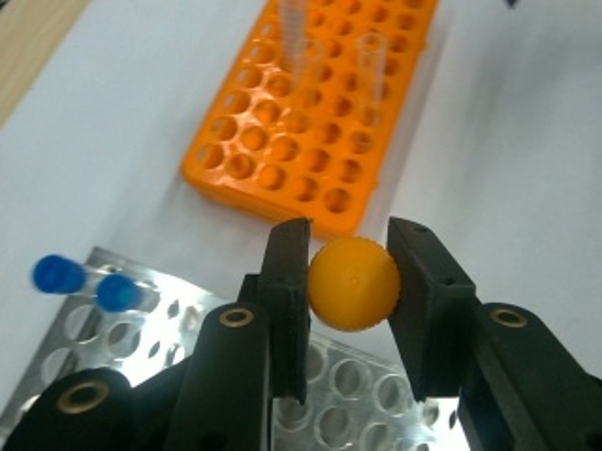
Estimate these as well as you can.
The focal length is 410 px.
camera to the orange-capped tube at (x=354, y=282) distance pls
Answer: around 3.0 in
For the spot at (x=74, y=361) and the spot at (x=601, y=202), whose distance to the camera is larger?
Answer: the spot at (x=601, y=202)
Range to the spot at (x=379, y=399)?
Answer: around 7.9 in
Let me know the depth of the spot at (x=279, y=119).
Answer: around 11.1 in
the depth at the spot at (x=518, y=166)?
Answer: around 12.6 in
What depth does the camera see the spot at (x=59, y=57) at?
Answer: around 14.2 in
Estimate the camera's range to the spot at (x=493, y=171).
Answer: around 12.5 in
